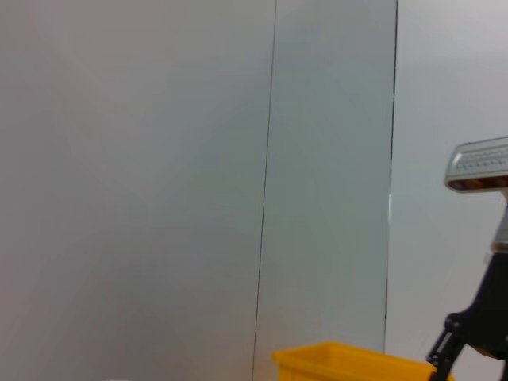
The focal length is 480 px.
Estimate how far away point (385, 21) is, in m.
1.05
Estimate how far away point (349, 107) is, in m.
0.93
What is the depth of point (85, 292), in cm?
50.9
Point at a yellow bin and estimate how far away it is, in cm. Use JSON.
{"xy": [309, 369], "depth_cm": 60.6}
